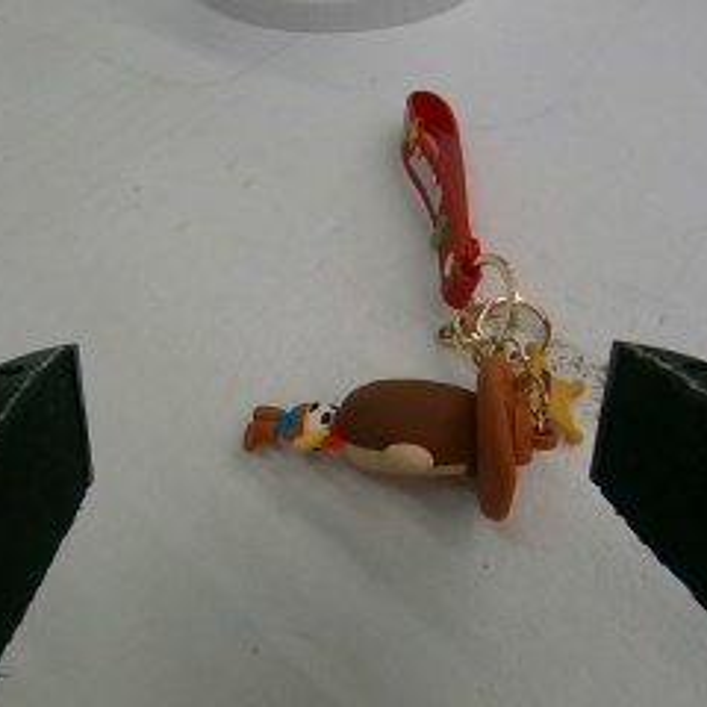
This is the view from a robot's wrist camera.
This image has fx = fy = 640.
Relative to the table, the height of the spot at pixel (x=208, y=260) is 0 centimeters.
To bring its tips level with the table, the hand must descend 6 centimeters.
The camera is 15 centimeters above the table.
